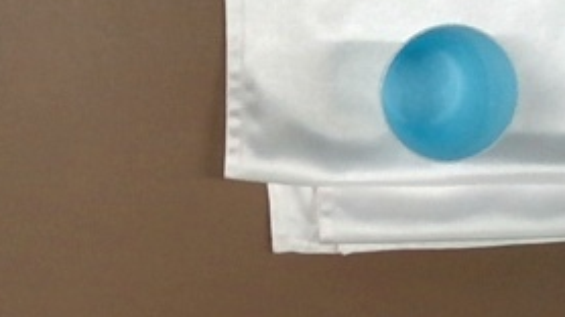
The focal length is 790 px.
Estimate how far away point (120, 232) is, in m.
0.542
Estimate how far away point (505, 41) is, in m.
0.503
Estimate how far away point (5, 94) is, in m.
0.523
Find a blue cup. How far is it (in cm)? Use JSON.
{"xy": [450, 92], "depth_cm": 45.0}
